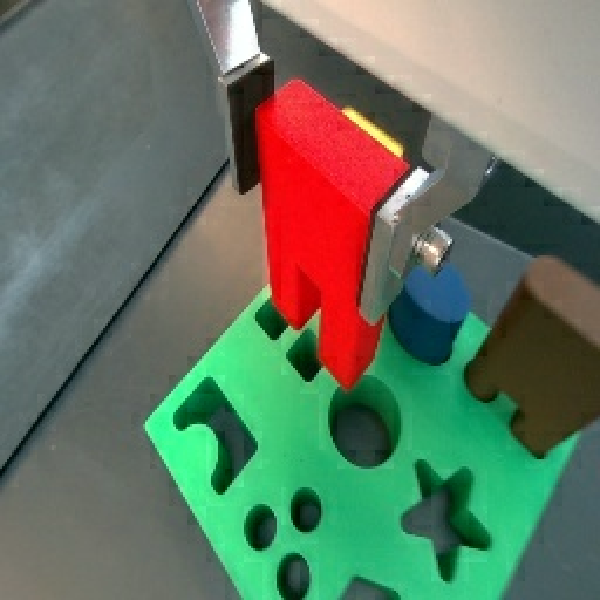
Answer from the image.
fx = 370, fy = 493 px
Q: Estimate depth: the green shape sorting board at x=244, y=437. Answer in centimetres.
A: 31.3 cm
